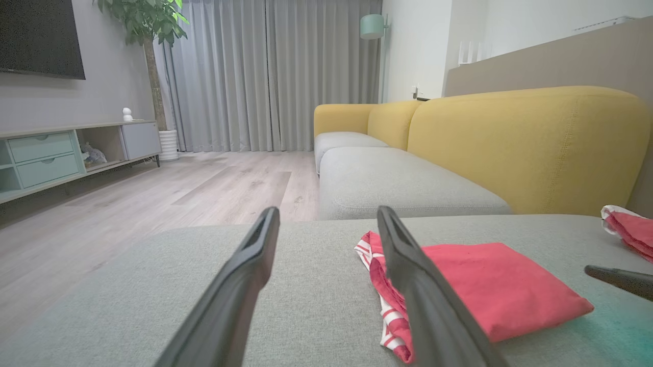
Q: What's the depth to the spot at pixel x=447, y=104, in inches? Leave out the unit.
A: 49.6
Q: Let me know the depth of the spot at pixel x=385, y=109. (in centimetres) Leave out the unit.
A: 216.4
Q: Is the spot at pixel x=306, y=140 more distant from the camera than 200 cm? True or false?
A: true
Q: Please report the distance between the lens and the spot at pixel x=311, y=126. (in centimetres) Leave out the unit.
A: 363.2
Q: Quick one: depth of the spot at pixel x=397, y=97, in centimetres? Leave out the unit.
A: 275.1
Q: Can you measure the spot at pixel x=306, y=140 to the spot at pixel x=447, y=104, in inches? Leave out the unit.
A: 103.2
